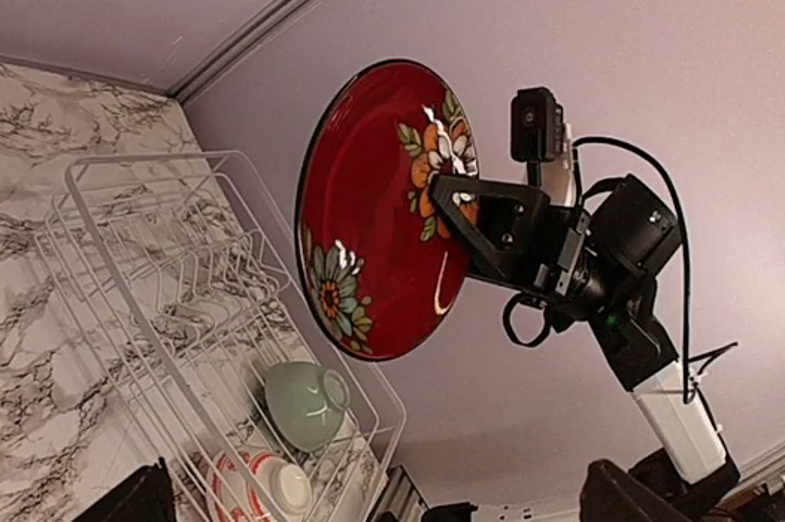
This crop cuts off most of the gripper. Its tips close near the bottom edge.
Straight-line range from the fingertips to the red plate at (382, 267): 0.185 meters.
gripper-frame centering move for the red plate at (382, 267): 0.005 meters to the right, 0.043 meters down.
